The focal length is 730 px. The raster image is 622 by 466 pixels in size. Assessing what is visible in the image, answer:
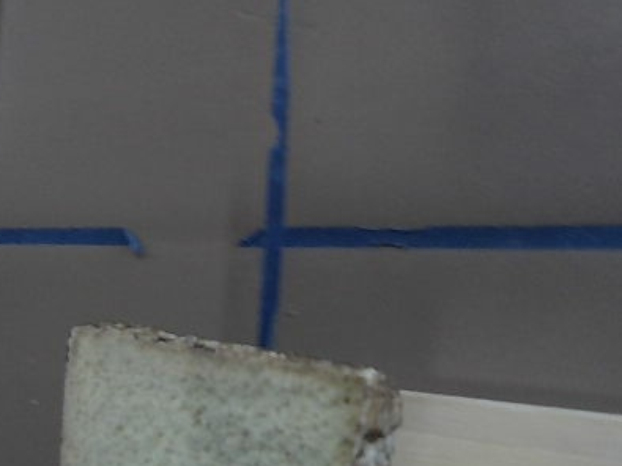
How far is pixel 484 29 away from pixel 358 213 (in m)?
0.100

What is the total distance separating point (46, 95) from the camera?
43.5 cm

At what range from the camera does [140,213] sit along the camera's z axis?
39.6cm

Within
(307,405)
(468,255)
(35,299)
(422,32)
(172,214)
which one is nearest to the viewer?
(307,405)

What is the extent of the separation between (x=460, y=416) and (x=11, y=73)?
33.9 cm

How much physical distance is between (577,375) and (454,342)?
5.0 centimetres

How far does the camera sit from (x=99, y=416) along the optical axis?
0.177 metres

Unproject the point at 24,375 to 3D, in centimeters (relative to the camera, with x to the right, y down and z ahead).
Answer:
(-16.6, 8.3, 41.0)

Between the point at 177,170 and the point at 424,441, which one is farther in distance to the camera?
the point at 177,170

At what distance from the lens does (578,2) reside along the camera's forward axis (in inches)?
12.86

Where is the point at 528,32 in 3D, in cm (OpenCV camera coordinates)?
(9.5, -8.8, 33.3)

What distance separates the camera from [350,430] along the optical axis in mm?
157

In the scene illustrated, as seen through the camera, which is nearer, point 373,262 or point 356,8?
point 373,262

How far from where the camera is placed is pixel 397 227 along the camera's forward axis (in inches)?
13.40

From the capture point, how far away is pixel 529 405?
30.7 centimetres

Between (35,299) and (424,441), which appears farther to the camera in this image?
(35,299)

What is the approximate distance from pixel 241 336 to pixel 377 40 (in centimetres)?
15.9

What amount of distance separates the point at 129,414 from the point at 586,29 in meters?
0.256

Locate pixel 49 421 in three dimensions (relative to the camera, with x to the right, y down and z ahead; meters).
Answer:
(-0.147, 0.106, 0.398)

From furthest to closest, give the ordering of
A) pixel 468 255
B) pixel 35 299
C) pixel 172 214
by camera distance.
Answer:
1. pixel 35 299
2. pixel 172 214
3. pixel 468 255

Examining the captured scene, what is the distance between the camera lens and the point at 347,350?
340mm

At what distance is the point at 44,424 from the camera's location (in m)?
0.399

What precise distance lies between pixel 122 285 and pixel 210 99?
112 mm
